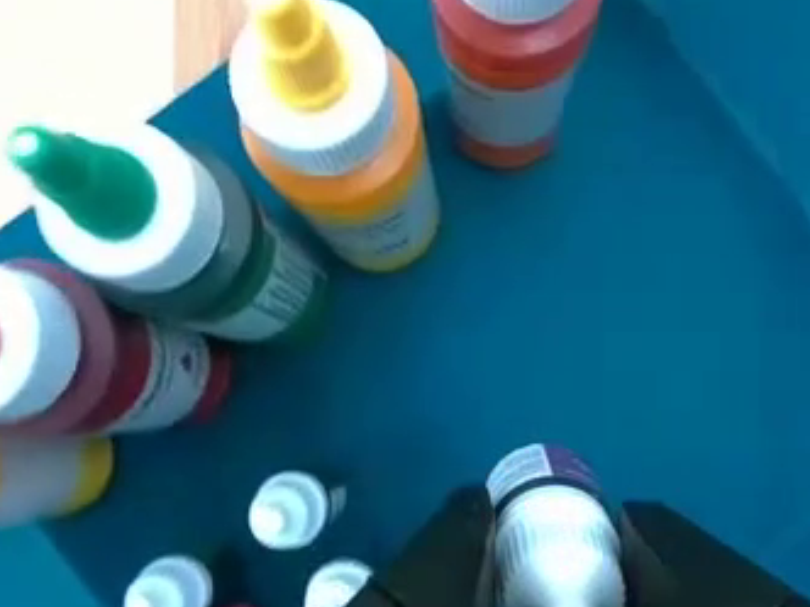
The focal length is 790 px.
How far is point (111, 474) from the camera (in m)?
0.224
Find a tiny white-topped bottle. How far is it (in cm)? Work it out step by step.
Location: (298, 503)
Endpoints: (278, 549), (310, 472)
Size in the image = √((310 - 278)² + (549 - 472)²) = 83 px
True size ≈ 2.0 cm
Distance from the camera = focal length × true size / size in the image = 790 × 2.0 / 83 = 19.0 cm
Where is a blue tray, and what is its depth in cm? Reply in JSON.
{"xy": [769, 303], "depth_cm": 23.0}
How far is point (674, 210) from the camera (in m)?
0.230
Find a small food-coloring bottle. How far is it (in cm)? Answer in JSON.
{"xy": [325, 96], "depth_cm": 13.0}
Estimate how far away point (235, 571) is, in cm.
22.5
